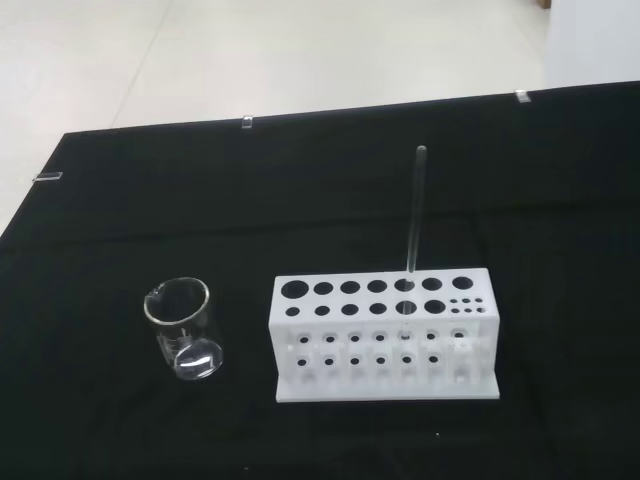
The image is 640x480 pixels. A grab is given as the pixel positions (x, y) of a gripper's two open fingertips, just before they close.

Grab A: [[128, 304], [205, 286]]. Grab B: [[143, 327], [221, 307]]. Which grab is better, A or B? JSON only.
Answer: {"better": "B", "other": "slips"}

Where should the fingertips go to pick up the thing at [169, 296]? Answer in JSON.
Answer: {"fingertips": [[142, 333], [222, 304]]}

